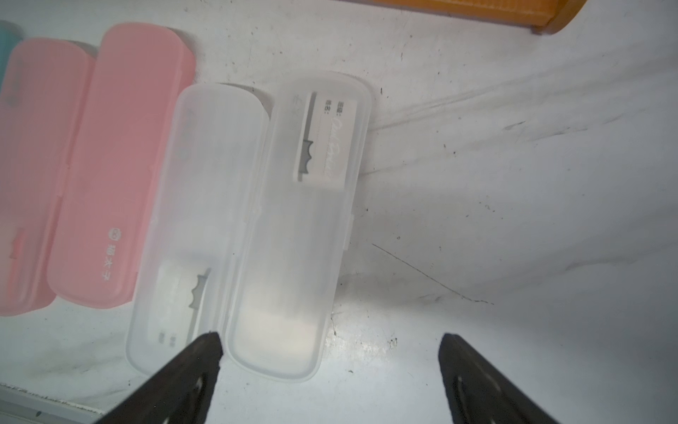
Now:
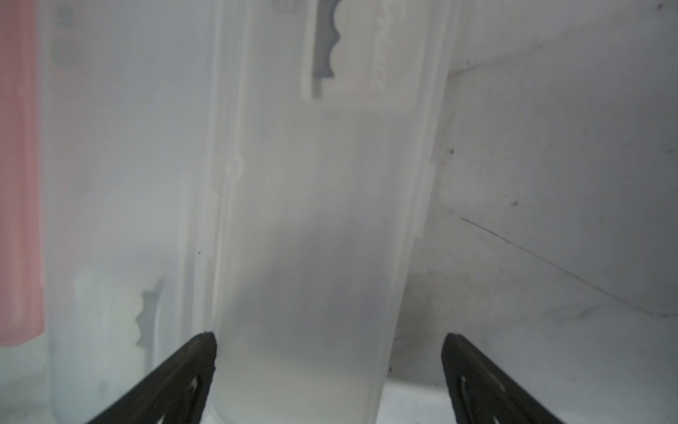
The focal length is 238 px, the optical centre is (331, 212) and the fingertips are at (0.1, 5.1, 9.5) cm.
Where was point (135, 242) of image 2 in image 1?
[197, 246]
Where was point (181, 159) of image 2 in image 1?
[229, 205]
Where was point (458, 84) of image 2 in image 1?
[368, 178]
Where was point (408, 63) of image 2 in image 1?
[342, 169]
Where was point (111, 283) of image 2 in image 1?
[180, 269]
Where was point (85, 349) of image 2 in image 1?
[157, 310]
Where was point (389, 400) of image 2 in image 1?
[334, 353]
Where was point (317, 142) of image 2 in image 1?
[298, 202]
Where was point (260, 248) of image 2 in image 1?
[266, 253]
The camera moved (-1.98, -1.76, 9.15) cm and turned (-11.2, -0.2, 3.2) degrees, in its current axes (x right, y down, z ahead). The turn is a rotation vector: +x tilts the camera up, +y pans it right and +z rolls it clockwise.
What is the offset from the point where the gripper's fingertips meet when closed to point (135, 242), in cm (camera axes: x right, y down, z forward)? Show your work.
In image 1: (197, 246)
Lens distortion: small
With the camera's turn undone = (197, 246) rotated by (11.2, 0.2, -3.2) degrees = (200, 207)
Parallax in x = 200 - 135 = 65 px
Pixels from centre = 200 - 331 = -131 px
Depth = (focal length * move right - pixels from centre * move ahead) / parallax = (238 * (-1.98) - (-131) * 9.15) / 65 = (-471.24 - (-1198.65)) / 65 = 727.41 / 65 = 11.2 cm
Right of the camera = (x - centre x) * depth / focal length = (135 - 331) * 11.2 / 238 = -9.2 cm
Down from the camera = (y - centre y) * depth / focal length = (242 - 212) * 11.2 / 238 = 1.4 cm
Offset = (right, down, depth) - fingertips = (-9.2, 1.4, 11.2) - (0.1, 5.1, 9.5) = (-9.3, -3.7, 1.7) cm
Would closing now pinch that exact spot? no
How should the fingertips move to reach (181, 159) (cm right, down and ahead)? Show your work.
In image 1: (229, 205)
Lens distortion: small
With the camera's turn undone = (229, 205) rotated by (11.2, 0.2, -3.2) degrees = (226, 164)
Parallax in x = 226 - 181 = 45 px
Pixels from centre = 226 - 331 = -105 px
Depth = (focal length * move right - pixels from centre * move ahead) / parallax = (238 * (-1.98) - (-105) * 9.15) / 45 = (-471.24 - (-960.75)) / 45 = 489.51 / 45 = 10.9 cm
Right of the camera = (x - centre x) * depth / focal length = (181 - 331) * 10.9 / 238 = -6.9 cm
Down from the camera = (y - centre y) * depth / focal length = (159 - 212) * 10.9 / 238 = -2.4 cm
Offset = (right, down, depth) - fingertips = (-6.9, -2.4, 10.9) - (0.1, 5.1, 9.5) = (-7.0, -7.5, 1.4) cm
Would closing now pinch that exact spot? no
